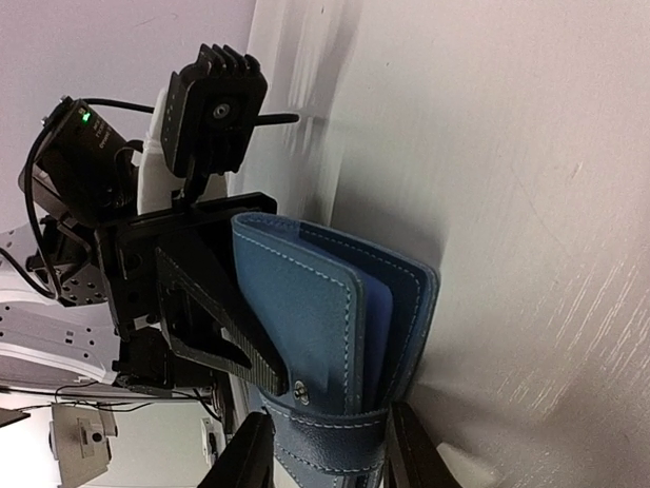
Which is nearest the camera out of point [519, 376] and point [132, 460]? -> Closer: point [519, 376]
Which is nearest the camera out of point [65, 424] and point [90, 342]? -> Closer: point [90, 342]
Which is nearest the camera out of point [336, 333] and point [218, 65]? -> Closer: point [336, 333]
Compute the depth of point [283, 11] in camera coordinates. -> The depth is 26.3 centimeters.
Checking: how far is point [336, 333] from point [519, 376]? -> That's roughly 4.7 centimeters.
